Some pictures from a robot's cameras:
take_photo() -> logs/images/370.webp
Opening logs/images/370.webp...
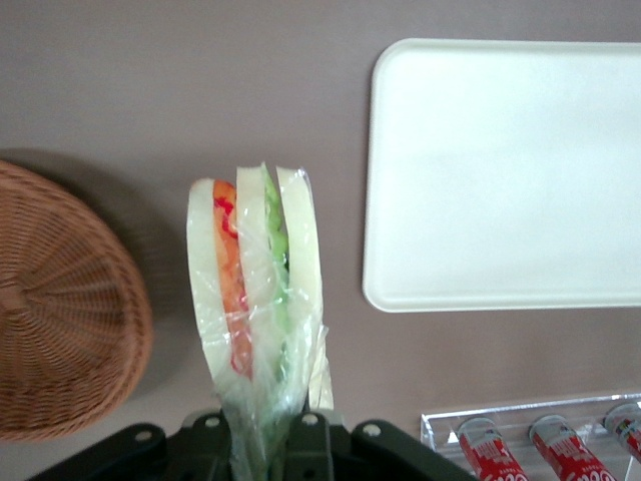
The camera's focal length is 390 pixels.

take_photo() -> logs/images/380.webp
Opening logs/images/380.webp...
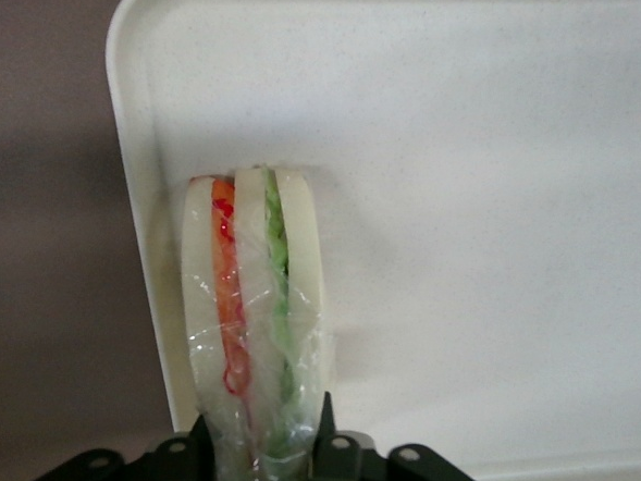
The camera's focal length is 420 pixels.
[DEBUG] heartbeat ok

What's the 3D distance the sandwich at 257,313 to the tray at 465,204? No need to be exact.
around 11 centimetres

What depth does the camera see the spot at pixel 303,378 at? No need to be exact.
around 12 centimetres

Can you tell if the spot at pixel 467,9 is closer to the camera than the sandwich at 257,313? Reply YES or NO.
NO

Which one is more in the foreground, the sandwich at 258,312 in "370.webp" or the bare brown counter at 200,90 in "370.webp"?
the sandwich

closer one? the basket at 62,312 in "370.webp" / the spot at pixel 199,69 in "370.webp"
the spot at pixel 199,69 in "370.webp"

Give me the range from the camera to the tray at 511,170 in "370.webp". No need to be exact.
around 39 centimetres

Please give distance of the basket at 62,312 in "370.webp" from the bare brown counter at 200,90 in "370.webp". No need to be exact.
around 26 centimetres

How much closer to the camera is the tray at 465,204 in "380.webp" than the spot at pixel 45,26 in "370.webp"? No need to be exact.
13 centimetres

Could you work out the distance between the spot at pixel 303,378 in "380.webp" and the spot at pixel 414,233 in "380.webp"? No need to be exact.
around 10 centimetres

